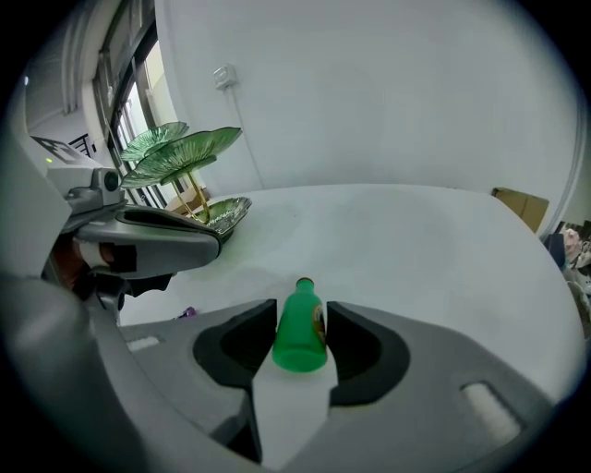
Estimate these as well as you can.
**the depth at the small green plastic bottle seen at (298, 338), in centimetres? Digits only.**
7.8

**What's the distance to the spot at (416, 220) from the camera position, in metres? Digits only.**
0.195

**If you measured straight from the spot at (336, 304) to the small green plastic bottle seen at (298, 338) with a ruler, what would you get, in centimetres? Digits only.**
3.6

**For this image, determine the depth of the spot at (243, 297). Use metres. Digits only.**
0.166

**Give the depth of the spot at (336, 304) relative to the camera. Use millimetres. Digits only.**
94

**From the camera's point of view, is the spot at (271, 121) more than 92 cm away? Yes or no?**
No.

